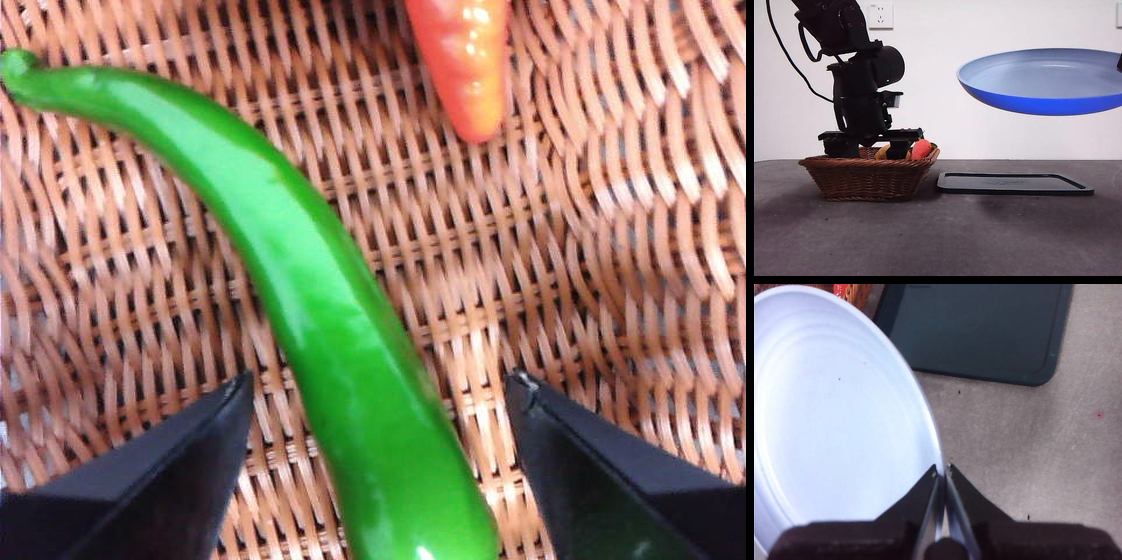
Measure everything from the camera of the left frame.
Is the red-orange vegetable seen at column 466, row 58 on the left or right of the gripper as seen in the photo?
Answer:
right
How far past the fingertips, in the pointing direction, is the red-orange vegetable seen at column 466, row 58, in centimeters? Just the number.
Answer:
2.2
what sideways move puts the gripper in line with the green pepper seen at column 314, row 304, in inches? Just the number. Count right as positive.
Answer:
-0.6
